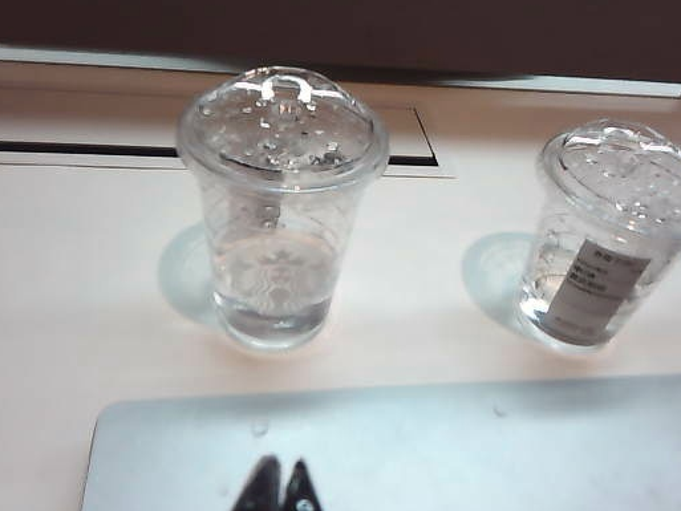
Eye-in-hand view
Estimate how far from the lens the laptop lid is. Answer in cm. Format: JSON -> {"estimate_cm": 26.9}
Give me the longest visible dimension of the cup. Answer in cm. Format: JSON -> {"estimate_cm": 13.7}
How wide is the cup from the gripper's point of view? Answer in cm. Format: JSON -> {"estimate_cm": 8.2}
